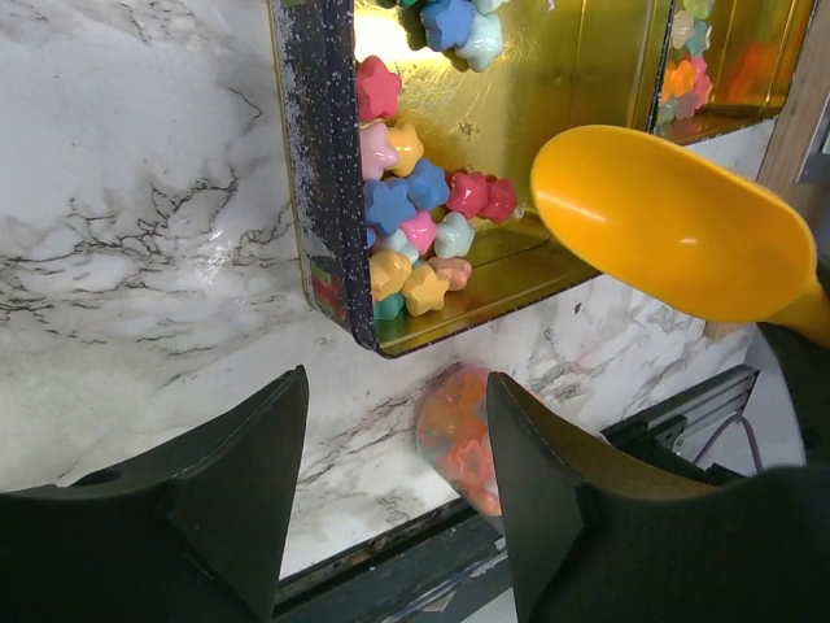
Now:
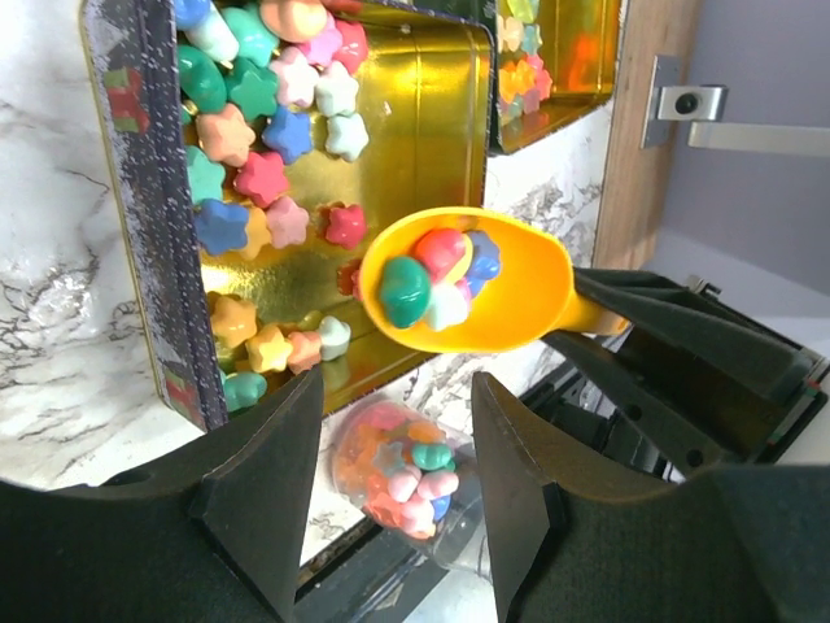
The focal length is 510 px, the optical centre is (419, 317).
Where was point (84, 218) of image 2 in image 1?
[234, 138]
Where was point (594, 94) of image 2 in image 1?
[760, 107]
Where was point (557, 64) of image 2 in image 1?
[720, 73]
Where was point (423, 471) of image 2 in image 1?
hidden
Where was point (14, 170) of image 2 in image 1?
[184, 78]
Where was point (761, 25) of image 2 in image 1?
out of view
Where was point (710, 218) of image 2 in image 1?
out of view
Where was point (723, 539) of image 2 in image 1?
on the gripper
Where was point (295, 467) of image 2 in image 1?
on the gripper
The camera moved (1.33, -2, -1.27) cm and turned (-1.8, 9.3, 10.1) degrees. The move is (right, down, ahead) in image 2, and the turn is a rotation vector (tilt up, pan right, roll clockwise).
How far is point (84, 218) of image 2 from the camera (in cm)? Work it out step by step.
In image 1: (234, 138)
Lens distortion: small
With the camera's turn undone = (234, 138) rotated by (1.8, -9.3, -10.1) degrees = (97, 151)
Disparity in y = 151 - 218 = -67 px
Pixels from centre = 151 - 317 = -166 px
Depth = (focal length * move down - pixels from centre * move ahead) / disparity = (510 * (-2) - (-166) * (-1.27)) / (-67) = (-1020 - 210.82) / (-67) = -1230.82 / (-67) = 18.4 cm
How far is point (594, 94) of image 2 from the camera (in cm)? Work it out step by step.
In image 1: (760, 107)
Lens distortion: small
With the camera's turn undone = (760, 107) rotated by (1.8, -9.3, -10.1) degrees = (616, 60)
Disparity in y = 60 - 94 = -34 px
Pixels from centre = 60 - 317 = -257 px
Depth = (focal length * move down - pixels from centre * move ahead) / disparity = (510 * (-2) - (-257) * (-1.27)) / (-34) = (-1020 - 326.39) / (-34) = -1346.39 / (-34) = 39.6 cm
